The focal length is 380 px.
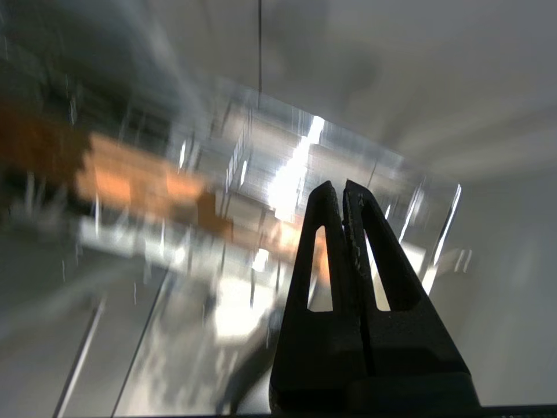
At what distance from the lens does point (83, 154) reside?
0.375 meters

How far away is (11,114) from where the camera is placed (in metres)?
0.374

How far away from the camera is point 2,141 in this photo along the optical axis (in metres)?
0.378

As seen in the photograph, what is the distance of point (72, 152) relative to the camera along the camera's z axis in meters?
0.375

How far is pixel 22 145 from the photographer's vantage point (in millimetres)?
377

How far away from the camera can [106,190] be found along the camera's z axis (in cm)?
37.6

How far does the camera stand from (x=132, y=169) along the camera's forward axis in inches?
14.77
